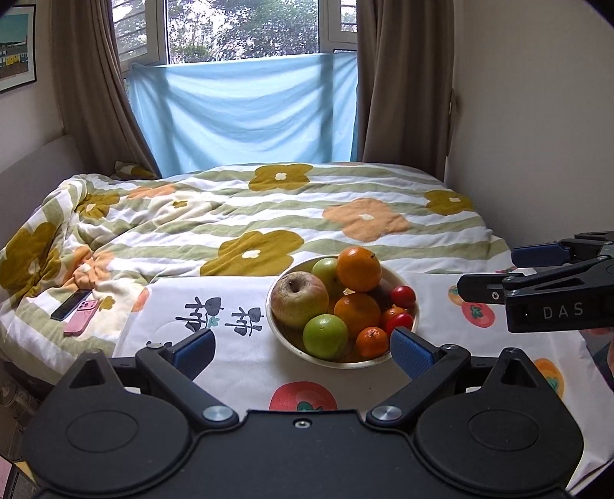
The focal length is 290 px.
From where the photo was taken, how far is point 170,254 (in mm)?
839

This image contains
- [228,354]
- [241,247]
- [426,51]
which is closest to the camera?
[228,354]

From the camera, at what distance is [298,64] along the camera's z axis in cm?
126.8

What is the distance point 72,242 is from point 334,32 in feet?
5.234

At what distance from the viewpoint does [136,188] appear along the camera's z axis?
1153mm

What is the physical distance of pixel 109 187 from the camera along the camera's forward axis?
1162mm

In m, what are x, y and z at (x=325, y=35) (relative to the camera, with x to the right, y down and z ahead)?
(0.126, -1.251, 1.172)

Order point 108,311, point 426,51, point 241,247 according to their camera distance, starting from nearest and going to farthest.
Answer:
point 108,311 → point 241,247 → point 426,51

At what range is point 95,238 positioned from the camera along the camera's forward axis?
0.881 metres

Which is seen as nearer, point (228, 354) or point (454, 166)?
point (228, 354)

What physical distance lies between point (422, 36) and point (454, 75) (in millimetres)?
263

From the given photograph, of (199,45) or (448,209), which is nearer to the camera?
(448,209)

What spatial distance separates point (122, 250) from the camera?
0.870 metres

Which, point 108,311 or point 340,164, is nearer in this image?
point 108,311

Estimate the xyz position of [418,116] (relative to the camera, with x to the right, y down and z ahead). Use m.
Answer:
(0.629, -0.813, 1.305)

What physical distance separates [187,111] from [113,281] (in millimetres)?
1130

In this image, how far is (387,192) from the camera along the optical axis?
3.621ft

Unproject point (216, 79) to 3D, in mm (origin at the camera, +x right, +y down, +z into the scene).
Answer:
(-477, -1029, 1280)

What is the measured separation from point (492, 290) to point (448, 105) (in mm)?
1479

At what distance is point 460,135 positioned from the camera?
1.200 meters

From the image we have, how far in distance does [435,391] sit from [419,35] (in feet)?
5.307

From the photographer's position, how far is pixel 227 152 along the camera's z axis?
1.539m

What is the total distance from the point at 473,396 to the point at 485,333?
0.375 m
